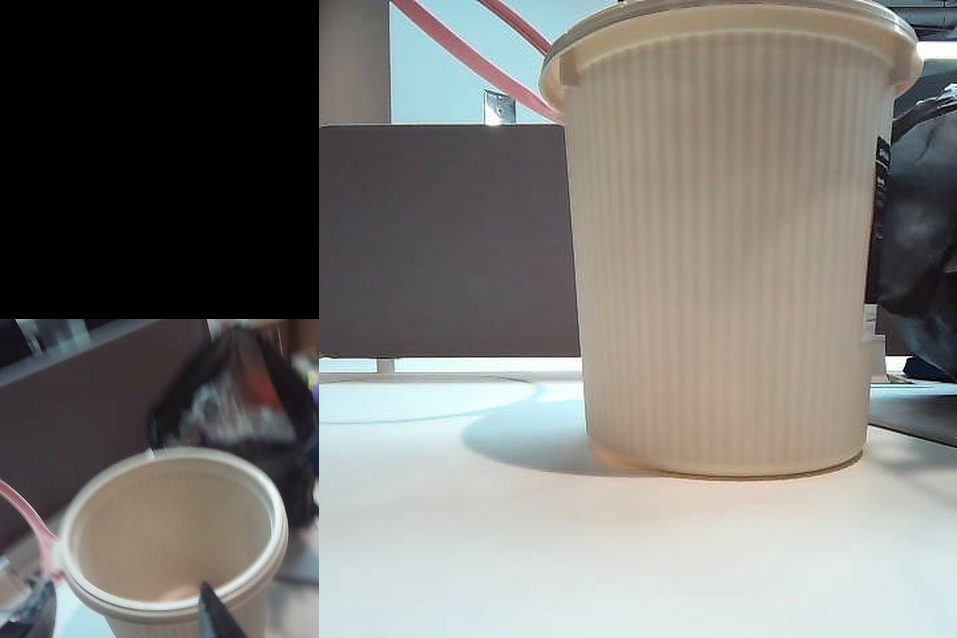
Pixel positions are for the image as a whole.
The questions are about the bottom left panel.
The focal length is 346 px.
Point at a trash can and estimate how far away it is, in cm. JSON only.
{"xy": [172, 531], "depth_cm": 53.4}
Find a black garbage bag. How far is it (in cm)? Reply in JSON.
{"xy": [245, 417], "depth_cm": 57.7}
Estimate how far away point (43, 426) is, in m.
0.702
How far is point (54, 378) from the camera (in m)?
0.691
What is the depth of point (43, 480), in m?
0.736
